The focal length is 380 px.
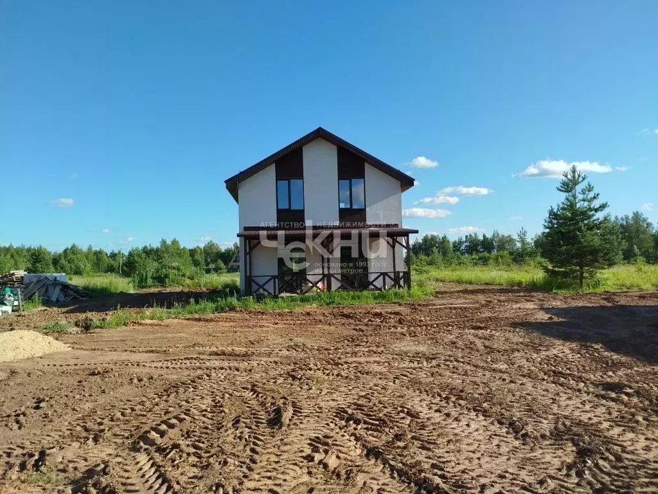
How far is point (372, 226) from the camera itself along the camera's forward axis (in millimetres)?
18031

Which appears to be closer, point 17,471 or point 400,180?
point 17,471

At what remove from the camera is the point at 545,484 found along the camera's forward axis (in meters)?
3.23

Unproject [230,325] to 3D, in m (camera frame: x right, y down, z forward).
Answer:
(-2.90, 2.32, 11.32)

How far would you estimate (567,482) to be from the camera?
326cm

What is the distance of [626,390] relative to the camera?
17.6ft

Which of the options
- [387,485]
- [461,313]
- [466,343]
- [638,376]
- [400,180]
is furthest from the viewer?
[400,180]

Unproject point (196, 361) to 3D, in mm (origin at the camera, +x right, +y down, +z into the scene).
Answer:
(-2558, 2211, 7418)

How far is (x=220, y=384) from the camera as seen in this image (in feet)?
19.6

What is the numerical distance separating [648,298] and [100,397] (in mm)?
18450

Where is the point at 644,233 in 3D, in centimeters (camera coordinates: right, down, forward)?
(4643, -194, 5669)

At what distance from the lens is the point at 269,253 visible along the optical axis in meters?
17.5

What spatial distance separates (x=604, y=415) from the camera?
456 centimetres

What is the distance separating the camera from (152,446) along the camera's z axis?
4.01m

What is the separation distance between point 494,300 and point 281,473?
45.6 ft

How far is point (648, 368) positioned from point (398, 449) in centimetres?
516

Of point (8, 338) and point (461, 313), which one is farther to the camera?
point (461, 313)

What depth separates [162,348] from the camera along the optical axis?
8.62 m

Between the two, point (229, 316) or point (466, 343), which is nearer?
point (466, 343)

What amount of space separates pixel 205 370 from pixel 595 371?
6568 mm

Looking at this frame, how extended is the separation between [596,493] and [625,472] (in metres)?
0.52

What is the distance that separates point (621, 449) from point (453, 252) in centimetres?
6003

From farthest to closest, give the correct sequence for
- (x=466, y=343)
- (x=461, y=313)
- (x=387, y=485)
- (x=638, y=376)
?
(x=461, y=313) → (x=466, y=343) → (x=638, y=376) → (x=387, y=485)
